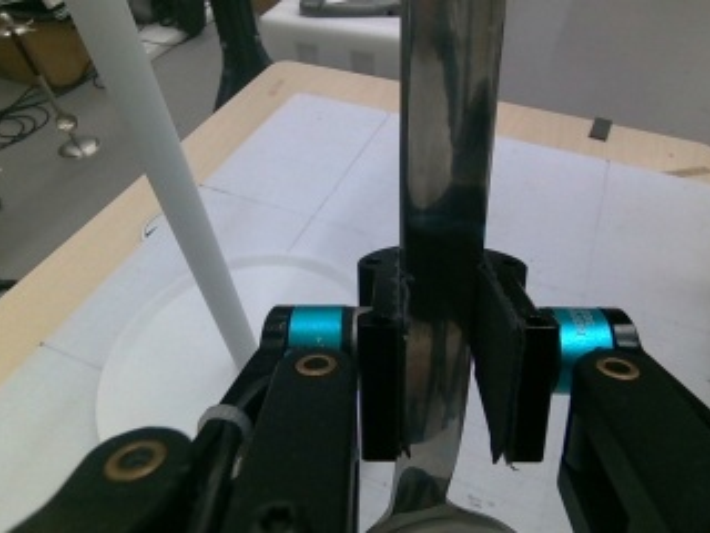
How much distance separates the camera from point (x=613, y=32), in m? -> 2.106 metres
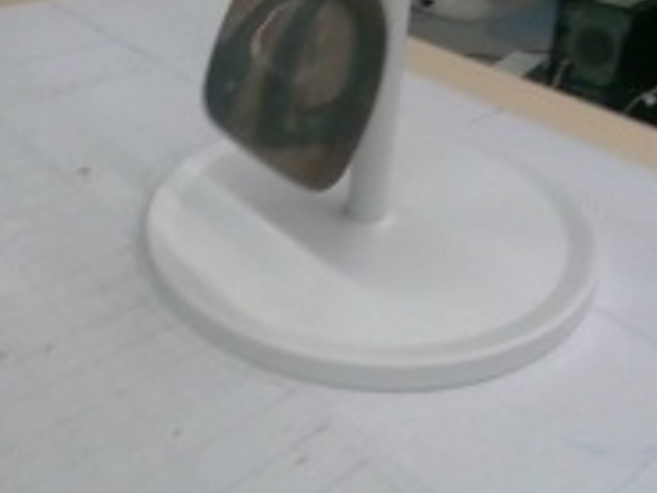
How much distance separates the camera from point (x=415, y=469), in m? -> 0.266 metres
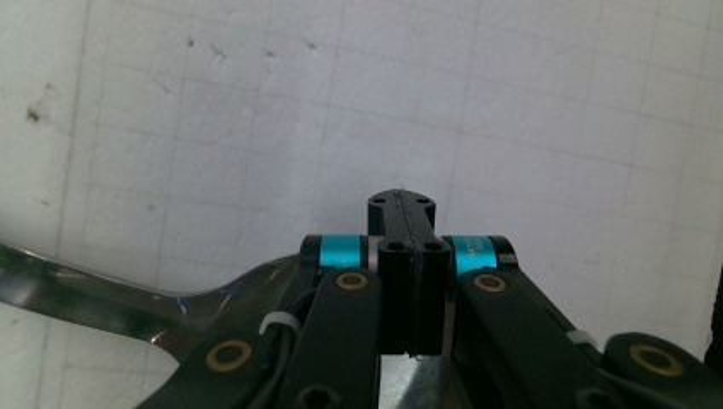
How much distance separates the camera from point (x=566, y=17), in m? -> 0.136 metres
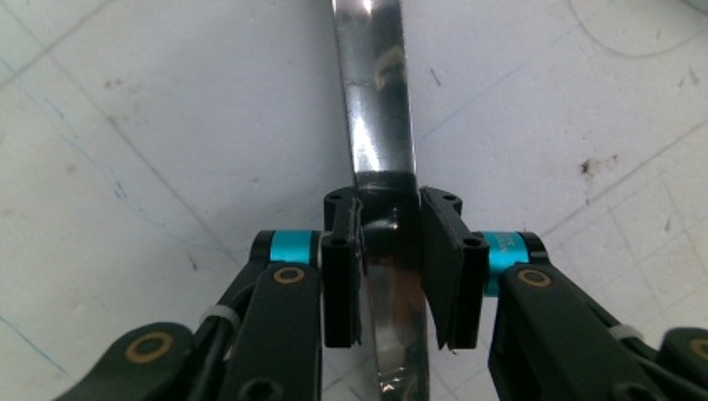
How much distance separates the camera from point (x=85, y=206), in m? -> 0.103 metres
